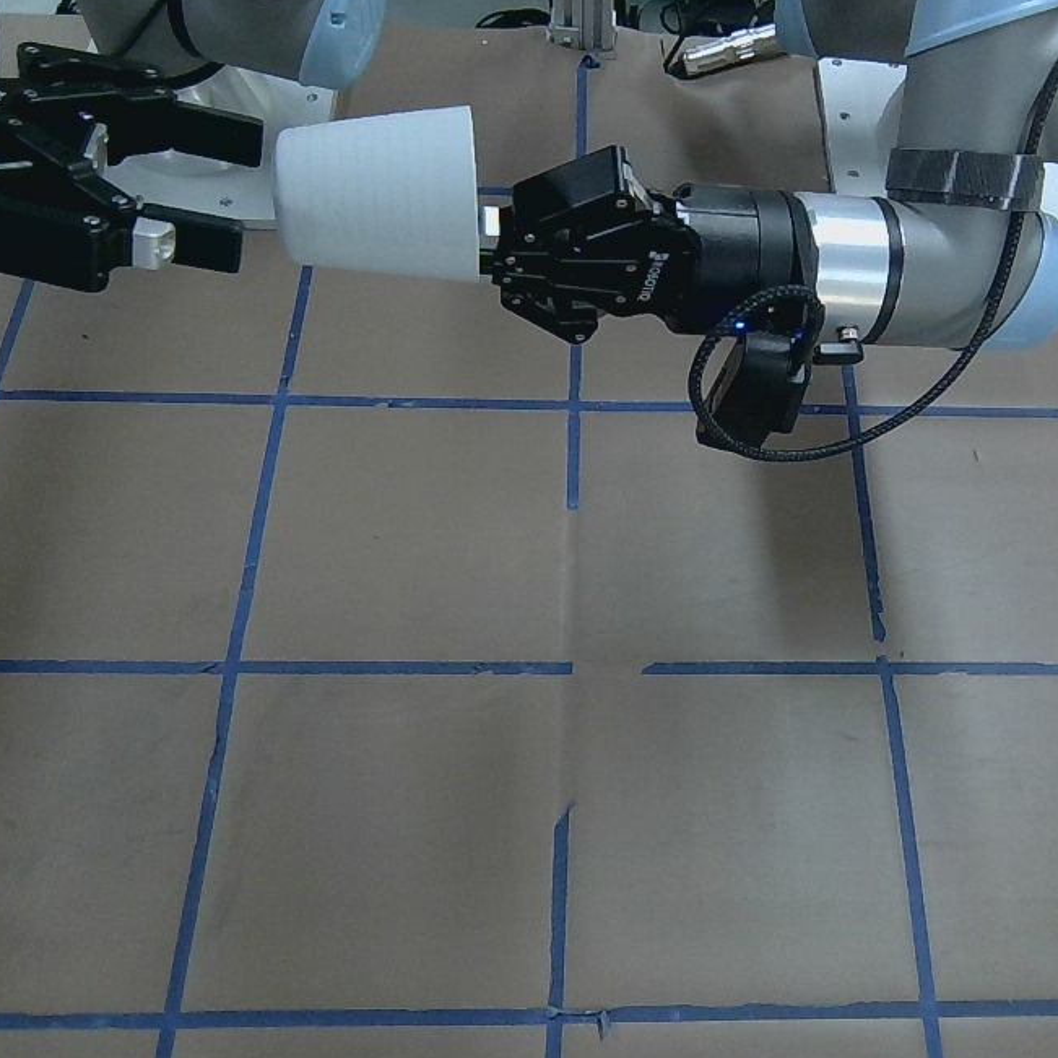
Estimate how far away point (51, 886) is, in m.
0.760
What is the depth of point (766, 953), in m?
0.760
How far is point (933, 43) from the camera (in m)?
0.555
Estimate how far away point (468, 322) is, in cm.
100.6
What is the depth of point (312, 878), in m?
0.769
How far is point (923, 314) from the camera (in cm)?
57.5
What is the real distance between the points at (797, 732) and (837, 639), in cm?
8.1
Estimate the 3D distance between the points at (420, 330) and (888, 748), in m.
0.532
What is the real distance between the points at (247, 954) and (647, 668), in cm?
33.1
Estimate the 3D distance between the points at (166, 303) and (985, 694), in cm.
76.6
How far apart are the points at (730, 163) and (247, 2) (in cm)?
45.5
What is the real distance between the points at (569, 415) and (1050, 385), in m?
0.426
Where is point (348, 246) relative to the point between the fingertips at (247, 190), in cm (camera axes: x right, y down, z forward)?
4.4, 2.4, 0.0
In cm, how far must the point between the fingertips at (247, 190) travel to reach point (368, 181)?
5.8
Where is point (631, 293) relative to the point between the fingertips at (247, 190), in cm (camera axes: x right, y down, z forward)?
16.4, 3.0, 7.9
